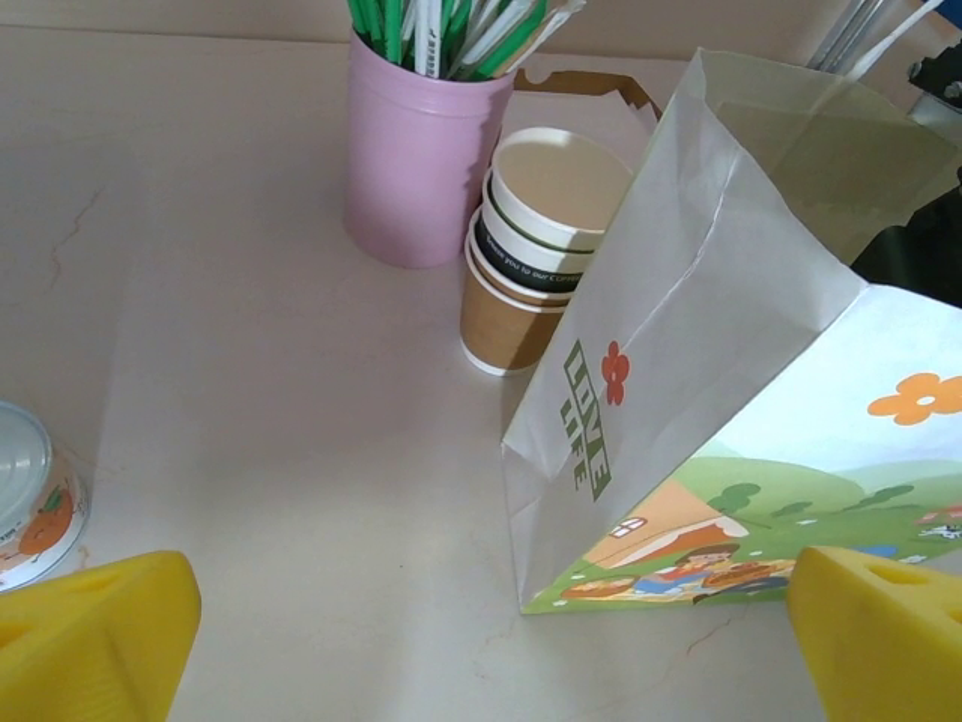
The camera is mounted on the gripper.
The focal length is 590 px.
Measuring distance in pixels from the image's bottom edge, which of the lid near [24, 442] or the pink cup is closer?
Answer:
The lid
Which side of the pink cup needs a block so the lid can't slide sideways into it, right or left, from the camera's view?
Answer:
Left
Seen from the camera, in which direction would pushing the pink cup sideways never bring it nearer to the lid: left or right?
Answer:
Right
